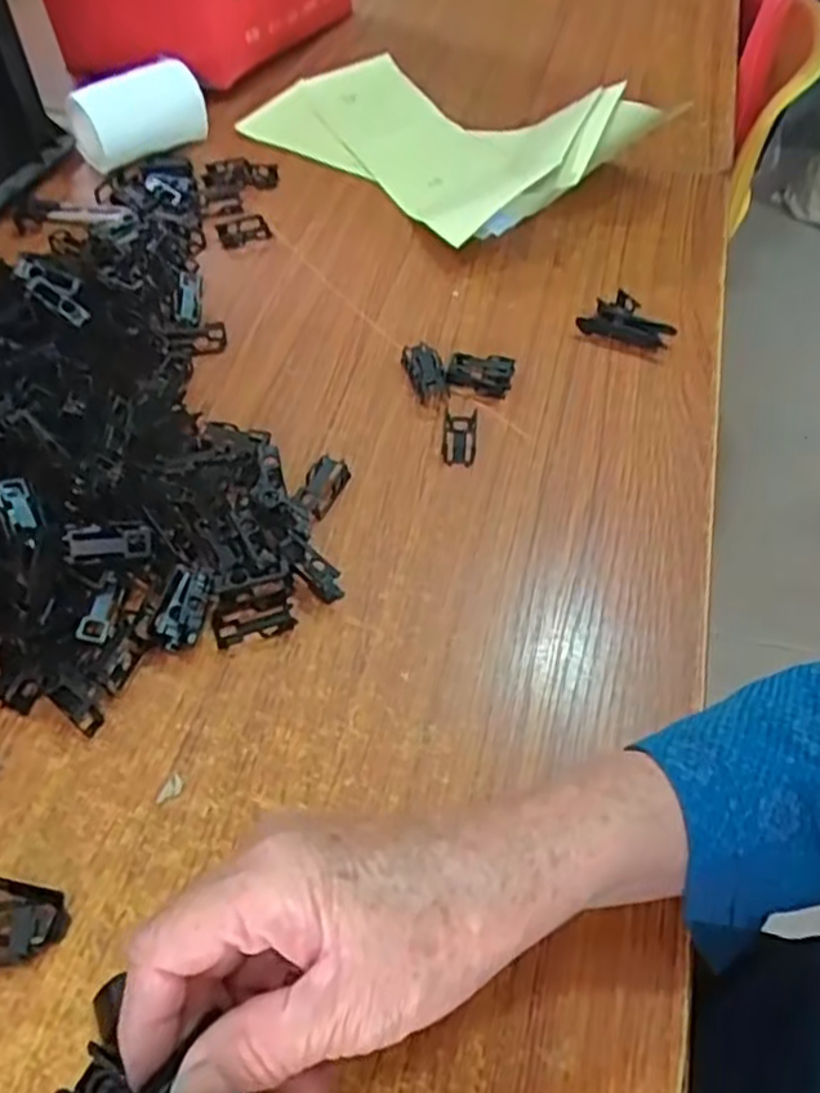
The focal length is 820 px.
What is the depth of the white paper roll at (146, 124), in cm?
71.2
